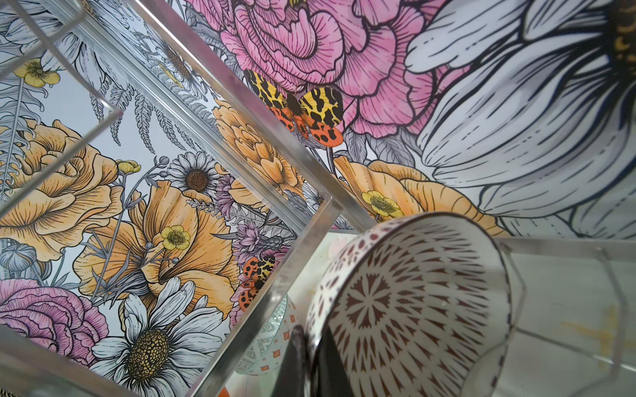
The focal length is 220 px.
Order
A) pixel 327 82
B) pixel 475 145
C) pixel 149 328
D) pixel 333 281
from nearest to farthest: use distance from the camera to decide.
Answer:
pixel 333 281, pixel 475 145, pixel 327 82, pixel 149 328

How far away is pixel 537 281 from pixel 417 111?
14.9 cm

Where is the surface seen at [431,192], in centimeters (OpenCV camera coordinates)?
(13.0, -1.7, 24.1)

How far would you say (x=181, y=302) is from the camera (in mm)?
547

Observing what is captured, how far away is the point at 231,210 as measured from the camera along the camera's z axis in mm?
601

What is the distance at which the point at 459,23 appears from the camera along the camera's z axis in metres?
0.124

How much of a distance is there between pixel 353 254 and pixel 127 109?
0.665 metres

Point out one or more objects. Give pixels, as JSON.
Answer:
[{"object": "lattice bowl", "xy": [412, 309]}]

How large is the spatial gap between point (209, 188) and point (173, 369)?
419 mm

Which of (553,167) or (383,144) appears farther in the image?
(383,144)

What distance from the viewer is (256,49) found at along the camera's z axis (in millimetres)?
246

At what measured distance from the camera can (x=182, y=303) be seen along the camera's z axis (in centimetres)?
54.8

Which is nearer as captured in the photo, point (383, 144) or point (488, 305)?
point (488, 305)

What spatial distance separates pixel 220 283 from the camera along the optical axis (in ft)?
1.914

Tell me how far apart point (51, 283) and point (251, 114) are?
2.056ft

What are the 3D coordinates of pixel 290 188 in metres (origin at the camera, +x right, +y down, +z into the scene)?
(-0.052, -0.049, 0.538)

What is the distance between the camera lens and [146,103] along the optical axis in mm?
535

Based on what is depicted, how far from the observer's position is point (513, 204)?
188 millimetres
